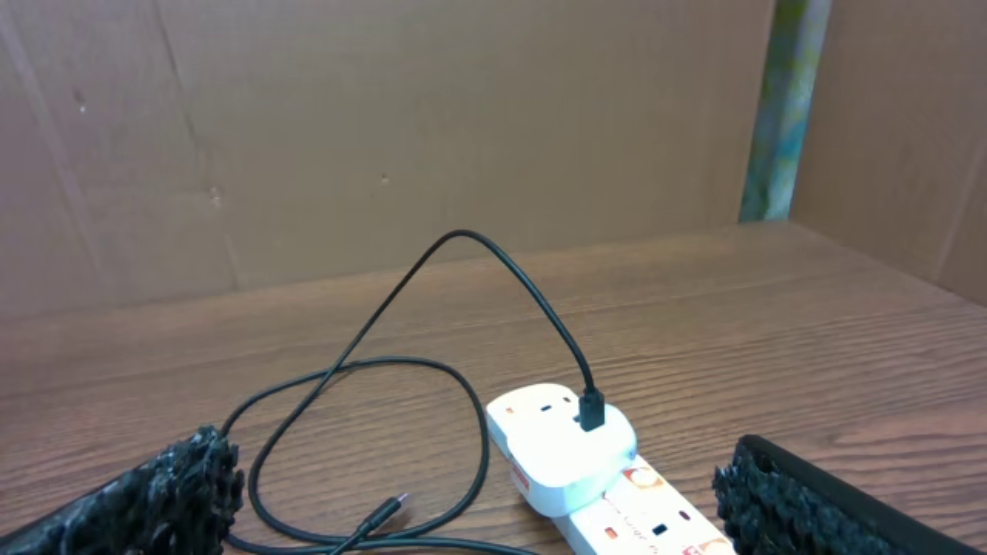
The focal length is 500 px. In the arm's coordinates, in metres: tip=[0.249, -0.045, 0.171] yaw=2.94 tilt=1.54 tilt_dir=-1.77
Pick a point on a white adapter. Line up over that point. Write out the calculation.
White adapter: pixel (566, 460)
Going straight down, the gripper lands: below the picture
Error right in the picture ~ 0.031 m
Error up in the picture ~ 0.120 m
Picture right, in the arm's axes = (cos(yaw), sin(yaw)) = (cos(2.94), sin(2.94)) = (-0.980, 0.200)
Picture up, in the arm's axes = (-sin(yaw), cos(yaw)) = (-0.200, -0.980)
Move = error right * picture right + error up * picture up = 0.031 * (-0.980, 0.200) + 0.120 * (-0.200, -0.980) = (-0.054, -0.111) m
Target = tip + move = (0.249, -0.045) + (-0.054, -0.111) = (0.195, -0.156) m
Distance to move = sqrt((-0.054)**2 + (-0.111)**2) = 0.123 m
Already lined up (within 0.02 m)? 0.123 >= 0.02, so no
